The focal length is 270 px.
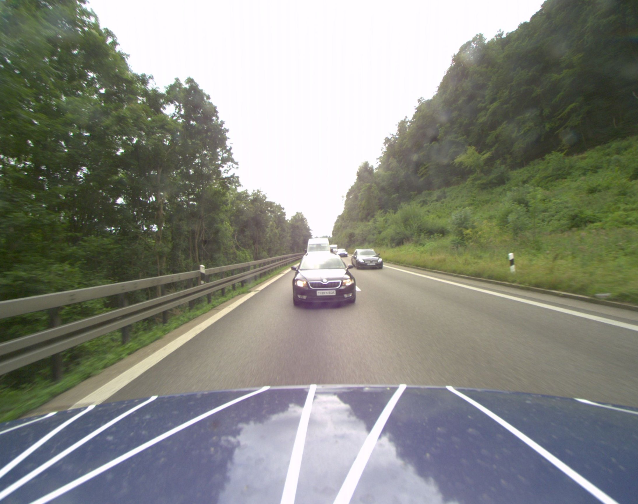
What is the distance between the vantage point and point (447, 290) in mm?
9673

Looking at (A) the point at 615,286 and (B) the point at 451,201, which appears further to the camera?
(B) the point at 451,201

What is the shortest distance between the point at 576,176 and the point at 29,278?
204 feet

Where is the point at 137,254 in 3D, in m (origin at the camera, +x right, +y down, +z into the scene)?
(-7.47, 0.09, 10.73)

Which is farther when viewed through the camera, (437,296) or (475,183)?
(475,183)

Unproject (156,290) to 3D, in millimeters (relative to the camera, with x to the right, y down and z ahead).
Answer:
(-3578, 838, 5742)

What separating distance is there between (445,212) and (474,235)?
1620 inches

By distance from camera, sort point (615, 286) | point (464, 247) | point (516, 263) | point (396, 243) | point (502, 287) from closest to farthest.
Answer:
point (615, 286), point (502, 287), point (516, 263), point (464, 247), point (396, 243)

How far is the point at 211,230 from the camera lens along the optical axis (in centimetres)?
2172

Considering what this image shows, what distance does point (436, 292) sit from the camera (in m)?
9.26

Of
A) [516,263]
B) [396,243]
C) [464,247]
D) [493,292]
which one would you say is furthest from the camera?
[396,243]

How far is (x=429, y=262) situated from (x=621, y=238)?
8.06m

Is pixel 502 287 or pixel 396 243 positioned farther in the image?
pixel 396 243

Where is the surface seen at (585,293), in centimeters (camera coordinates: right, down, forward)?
(685, 106, 699)

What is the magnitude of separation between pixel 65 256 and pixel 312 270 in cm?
764

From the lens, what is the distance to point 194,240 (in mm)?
21612

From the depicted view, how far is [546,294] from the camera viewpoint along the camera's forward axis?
783 cm

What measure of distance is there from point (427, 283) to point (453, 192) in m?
65.4

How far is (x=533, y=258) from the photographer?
43.7ft

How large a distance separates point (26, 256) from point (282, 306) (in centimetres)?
769

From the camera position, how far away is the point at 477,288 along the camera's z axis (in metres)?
9.85

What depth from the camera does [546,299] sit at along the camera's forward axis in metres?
7.72

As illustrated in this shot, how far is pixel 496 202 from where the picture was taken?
50.6 meters
